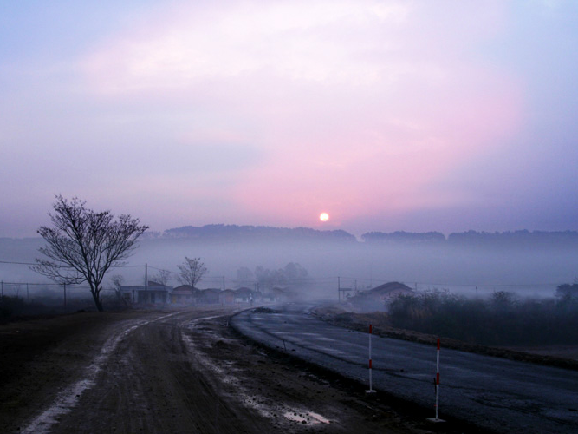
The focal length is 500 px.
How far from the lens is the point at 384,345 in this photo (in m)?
20.0

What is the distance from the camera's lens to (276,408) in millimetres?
8848

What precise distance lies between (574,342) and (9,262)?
170ft

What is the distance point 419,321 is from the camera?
140 ft

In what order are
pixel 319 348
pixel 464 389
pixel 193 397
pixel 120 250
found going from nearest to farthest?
1. pixel 193 397
2. pixel 464 389
3. pixel 319 348
4. pixel 120 250

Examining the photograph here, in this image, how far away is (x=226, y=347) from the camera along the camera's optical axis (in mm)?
18289

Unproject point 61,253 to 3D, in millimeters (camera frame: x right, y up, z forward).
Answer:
(-19362, -3082, 40913)

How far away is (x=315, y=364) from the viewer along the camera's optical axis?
47.4 feet

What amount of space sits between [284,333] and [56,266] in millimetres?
26033

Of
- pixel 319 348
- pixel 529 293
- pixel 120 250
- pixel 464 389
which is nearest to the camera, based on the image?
pixel 464 389

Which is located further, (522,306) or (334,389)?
(522,306)

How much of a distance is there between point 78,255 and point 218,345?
27255 mm

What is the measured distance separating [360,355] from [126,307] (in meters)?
40.3

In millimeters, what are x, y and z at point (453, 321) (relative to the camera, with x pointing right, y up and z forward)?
(13624, -8716, 42710)

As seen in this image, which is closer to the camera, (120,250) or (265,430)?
(265,430)

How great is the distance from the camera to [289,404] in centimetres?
919

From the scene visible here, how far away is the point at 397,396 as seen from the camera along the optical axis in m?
10.1

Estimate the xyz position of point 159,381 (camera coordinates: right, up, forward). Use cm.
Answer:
(-290, -369, 1094)

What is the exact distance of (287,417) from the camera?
27.0 ft

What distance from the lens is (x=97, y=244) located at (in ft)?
138

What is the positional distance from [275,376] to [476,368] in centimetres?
595

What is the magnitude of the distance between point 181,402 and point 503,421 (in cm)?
545

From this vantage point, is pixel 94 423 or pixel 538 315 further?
pixel 538 315
